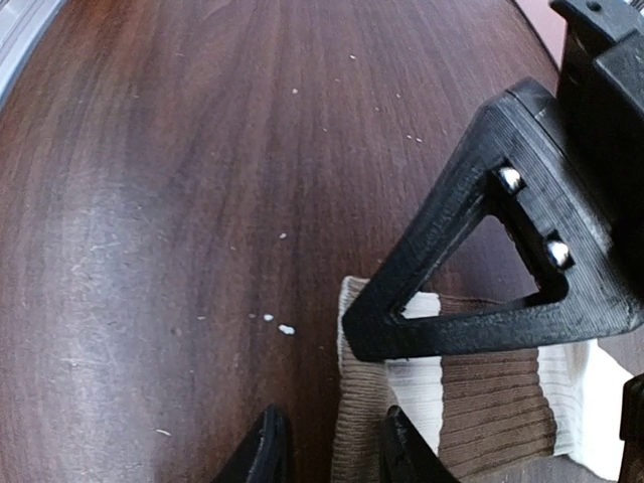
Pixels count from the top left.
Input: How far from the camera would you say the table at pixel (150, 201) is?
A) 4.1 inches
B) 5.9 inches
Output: A
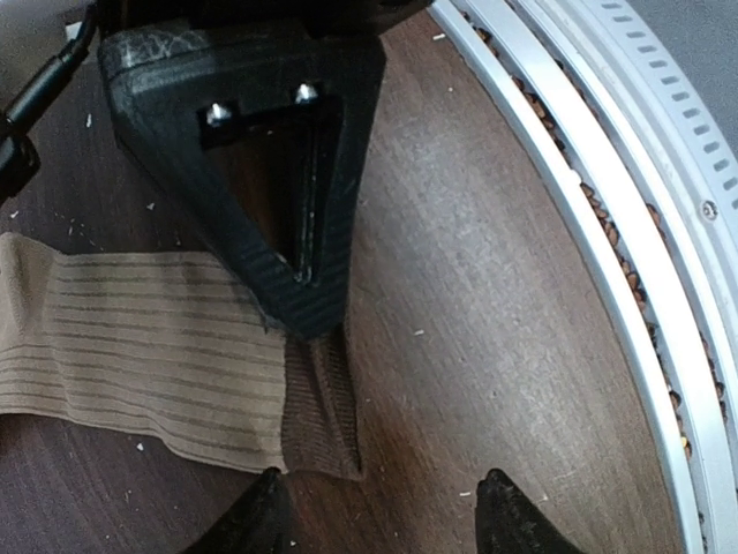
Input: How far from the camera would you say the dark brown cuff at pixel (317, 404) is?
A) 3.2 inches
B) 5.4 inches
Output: B
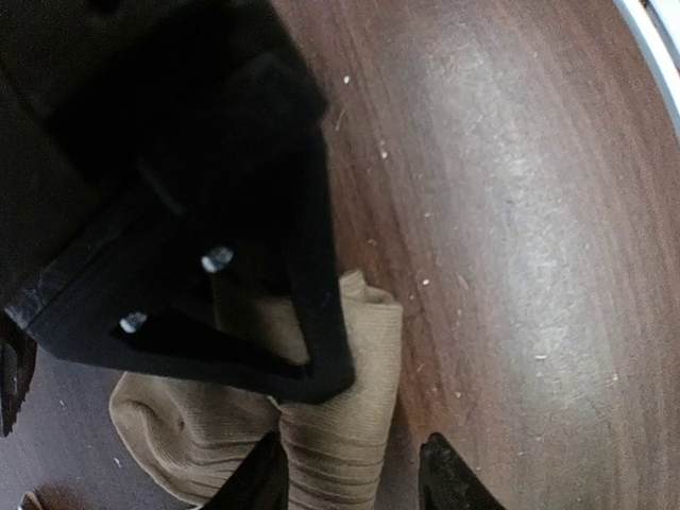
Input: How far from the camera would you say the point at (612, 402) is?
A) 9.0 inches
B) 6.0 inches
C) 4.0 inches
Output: C
